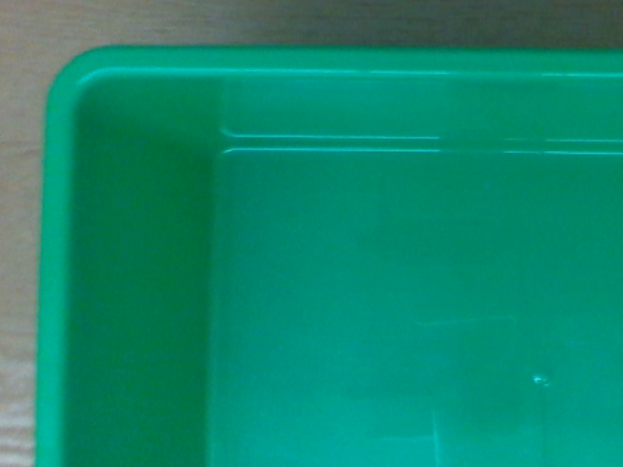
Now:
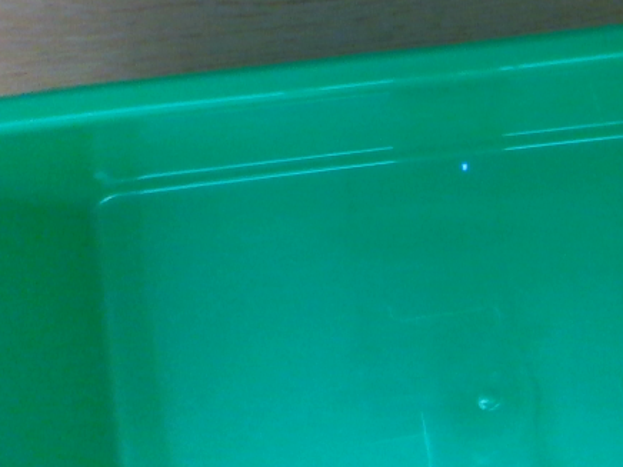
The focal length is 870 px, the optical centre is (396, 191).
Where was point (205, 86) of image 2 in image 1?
[359, 58]
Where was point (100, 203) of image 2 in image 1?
[221, 154]
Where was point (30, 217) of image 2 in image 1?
[170, 155]
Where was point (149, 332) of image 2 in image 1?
[247, 273]
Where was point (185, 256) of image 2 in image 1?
[287, 210]
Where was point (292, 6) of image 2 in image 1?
[411, 1]
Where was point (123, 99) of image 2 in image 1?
[289, 60]
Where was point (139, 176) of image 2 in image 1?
[258, 134]
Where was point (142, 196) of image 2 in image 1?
[257, 152]
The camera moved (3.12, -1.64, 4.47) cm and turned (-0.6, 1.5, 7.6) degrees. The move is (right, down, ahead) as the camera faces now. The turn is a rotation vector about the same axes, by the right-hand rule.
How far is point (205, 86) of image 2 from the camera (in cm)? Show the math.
Same point in image 1: (359, 58)
Lens distortion: small
Without the rotation = (359, 58) rotated by (0.6, -1.5, -7.6) degrees = (318, 56)
Disparity in x = 318 − 205 = 113 px
Pixels from centre = 318 − 396 = -78 px
Depth = (focal length × move right − pixels from centre × move ahead) / disparity = (870 × 3.12 − (-78) × 4.47) / 113 = (2714.4 − (-348.66)) / 113 = 3063.06 / 113 = 27.1 cm
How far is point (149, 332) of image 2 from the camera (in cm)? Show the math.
Same point in image 1: (247, 273)
Lens distortion: small
Without the rotation = (247, 273) rotated by (0.6, -1.5, -7.6) degrees = (235, 285)
Disparity in x = 235 − 149 = 86 px
Pixels from centre = 235 − 396 = -161 px
Depth = (focal length × move right − pixels from centre × move ahead) / disparity = (870 × 3.12 − (-161) × 4.47) / 86 = (2714.4 − (-719.67)) / 86 = 3434.07 / 86 = 39.9 cm
